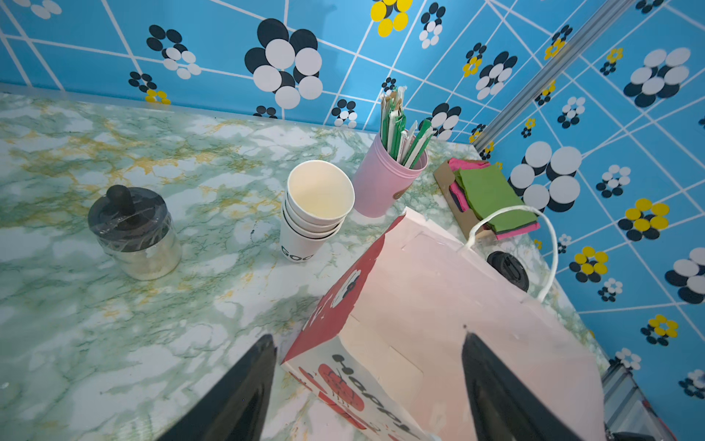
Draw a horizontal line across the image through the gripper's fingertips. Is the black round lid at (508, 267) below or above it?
above
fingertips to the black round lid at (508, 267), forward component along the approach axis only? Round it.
~0.29 metres
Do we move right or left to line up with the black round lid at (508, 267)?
right
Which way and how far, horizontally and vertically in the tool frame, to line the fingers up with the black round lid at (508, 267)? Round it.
0.26 metres right, then 0.21 metres down
